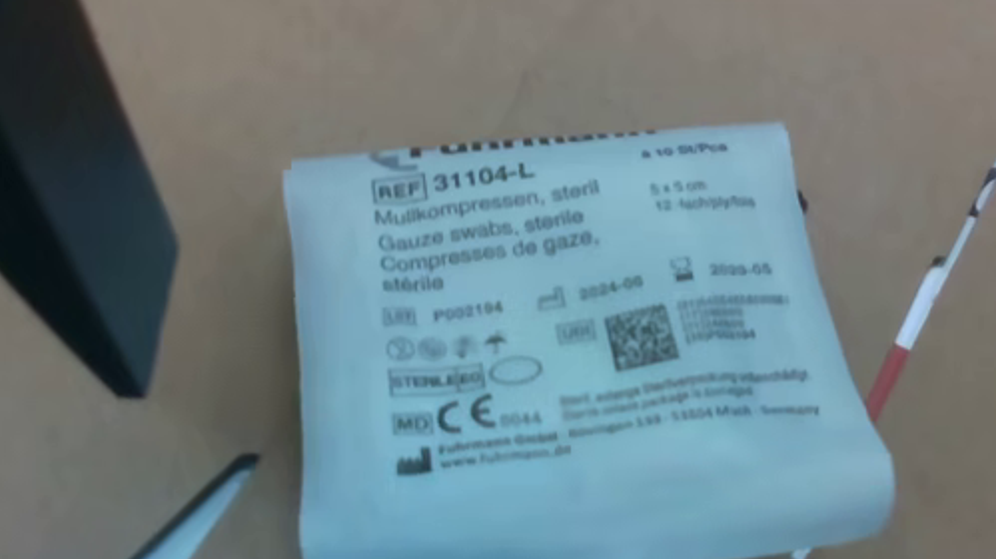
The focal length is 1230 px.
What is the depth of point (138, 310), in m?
0.11
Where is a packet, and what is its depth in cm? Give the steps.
Location: (575, 362)
Opposite edges: (302, 387), (834, 329)
Apparent span = sqrt((834 - 302)^2 + (387 - 329)^2) = 535 px
True span: about 6.9 cm
Depth = focal length * true span / apparent span = 1230 * 6.9 / 535 = 15.9 cm
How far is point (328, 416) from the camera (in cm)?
15.4
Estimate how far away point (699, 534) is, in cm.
14.6
